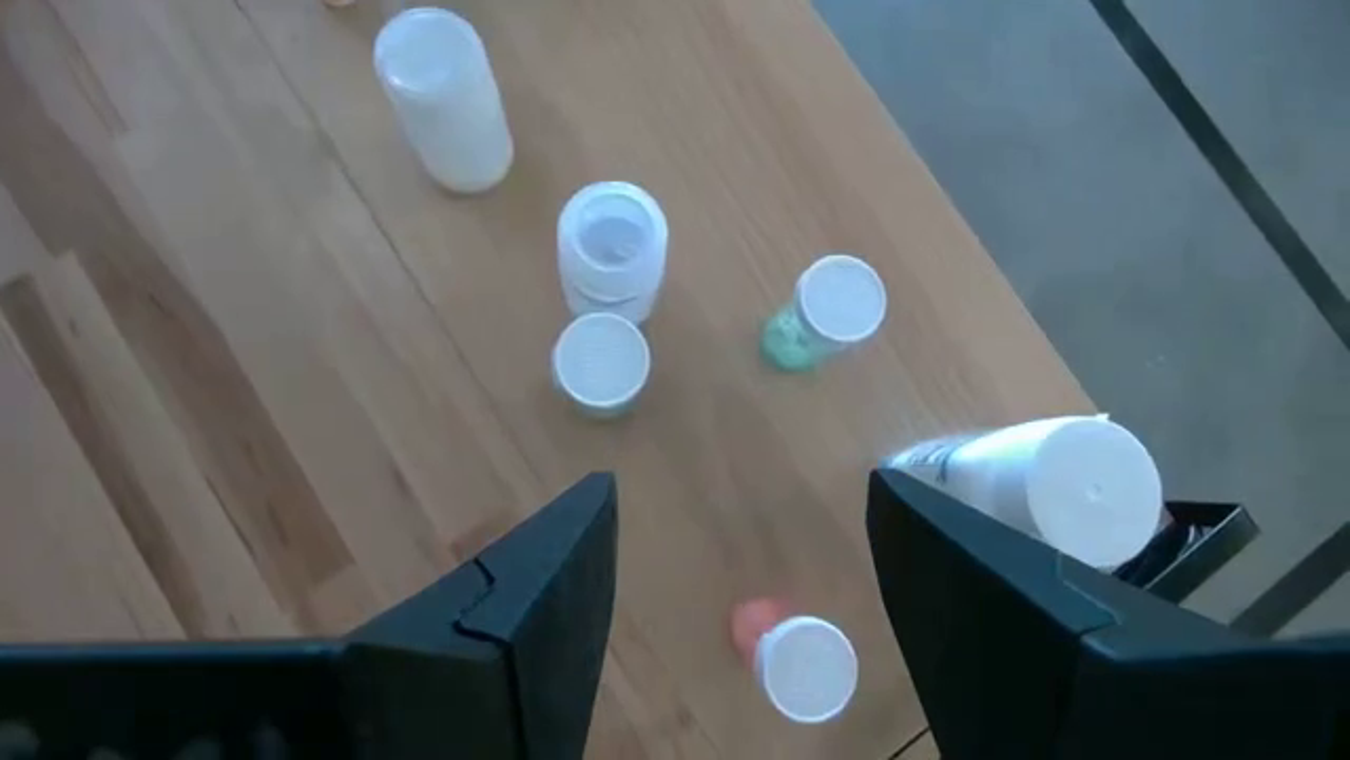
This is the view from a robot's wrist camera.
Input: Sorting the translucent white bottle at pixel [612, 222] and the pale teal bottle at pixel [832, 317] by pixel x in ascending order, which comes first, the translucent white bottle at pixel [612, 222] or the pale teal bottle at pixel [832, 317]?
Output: the translucent white bottle
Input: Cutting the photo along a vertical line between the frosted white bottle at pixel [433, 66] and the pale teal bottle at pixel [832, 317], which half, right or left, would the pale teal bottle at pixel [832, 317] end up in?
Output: right
